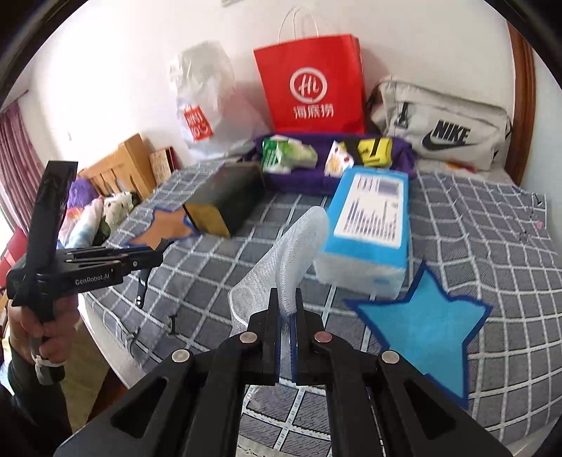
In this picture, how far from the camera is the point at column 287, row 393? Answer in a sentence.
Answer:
The point at column 287, row 393 appears at a camera distance of 15 centimeters.
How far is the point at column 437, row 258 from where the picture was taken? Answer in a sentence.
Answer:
In this image, the depth of the point at column 437, row 258 is roughly 21 centimeters.
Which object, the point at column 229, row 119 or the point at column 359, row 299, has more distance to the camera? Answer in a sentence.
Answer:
Ranking the point at column 229, row 119 and the point at column 359, row 299 by depth, the farther comes out as the point at column 229, row 119.
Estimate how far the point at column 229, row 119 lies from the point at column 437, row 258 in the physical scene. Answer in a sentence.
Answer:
Between the point at column 437, row 258 and the point at column 229, row 119, the distance is 50 centimeters.
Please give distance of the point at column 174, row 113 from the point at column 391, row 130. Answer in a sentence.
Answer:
The Euclidean distance from the point at column 174, row 113 to the point at column 391, row 130 measures 77 centimeters.
